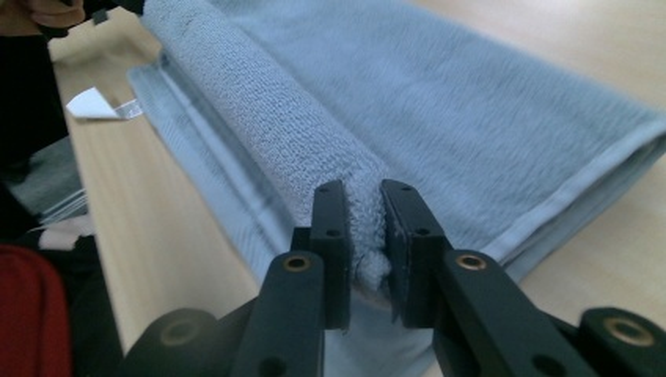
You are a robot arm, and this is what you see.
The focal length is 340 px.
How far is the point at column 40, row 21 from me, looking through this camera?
Roughly 34 centimeters from the viewpoint.
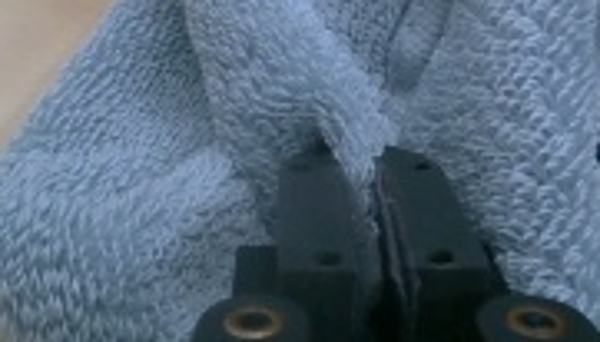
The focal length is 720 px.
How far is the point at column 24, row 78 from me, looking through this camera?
Roughly 15 centimeters from the viewpoint.
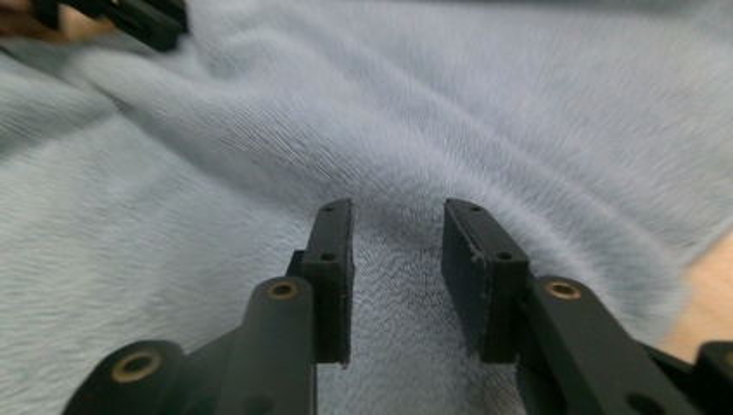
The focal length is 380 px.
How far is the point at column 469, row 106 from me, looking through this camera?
Roughly 20 centimeters from the viewpoint.
